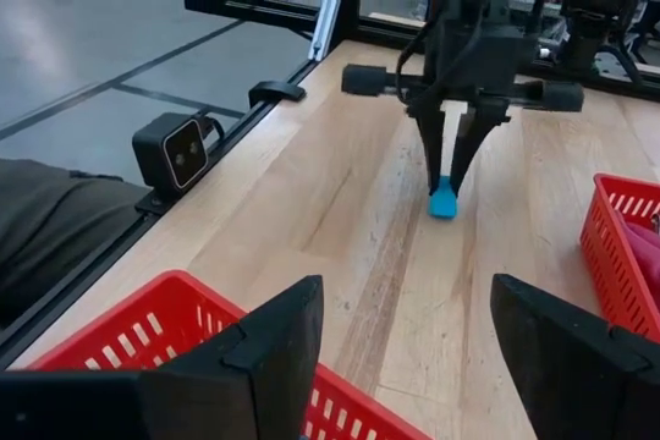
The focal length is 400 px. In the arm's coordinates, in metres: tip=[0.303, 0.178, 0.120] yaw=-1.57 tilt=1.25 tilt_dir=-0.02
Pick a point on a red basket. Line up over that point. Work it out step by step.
Red basket: at (169, 317)
Going straight down, the gripper lands at: (384, 405)
Gap right in the picture ~ -0.101 m
Gap up in the picture ~ 0.043 m
Picture right, in the arm's axes = (cos(yaw), sin(yaw)) = (cos(-1.57), sin(-1.57)) = (0.001, -1.000)
Picture up, in the arm's axes = (-sin(yaw), cos(yaw)) = (1.000, 0.001)
Move = gap right * picture right + gap up * picture up = -0.101 * (0.001, -1.000) + 0.043 * (1.000, 0.001) = (0.043, 0.101) m
Goal = tip + move = (0.303, 0.178) + (0.043, 0.101) = (0.346, 0.279) m
Length of the move = sqrt(0.043**2 + 0.101**2) = 0.110 m
Lined up before moving (within 0.02 m)? 0.110 >= 0.02, so no
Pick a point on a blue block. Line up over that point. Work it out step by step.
Blue block: at (444, 197)
Going straight down, the gripper lands at: (384, 405)
Gap right in the picture ~ 0.057 m
Gap up in the picture ~ 0.191 m
Picture right, in the arm's axes = (cos(yaw), sin(yaw)) = (cos(-1.57), sin(-1.57)) = (0.001, -1.000)
Picture up, in the arm's axes = (-sin(yaw), cos(yaw)) = (1.000, 0.001)
Move = gap right * picture right + gap up * picture up = 0.057 * (0.001, -1.000) + 0.191 * (1.000, 0.001) = (0.191, -0.057) m
Goal = tip + move = (0.303, 0.178) + (0.191, -0.057) = (0.494, 0.121) m
Length of the move = sqrt(0.191**2 + (-0.057)**2) = 0.199 m
Lined up before moving (within 0.02 m)? 0.199 >= 0.02, so no
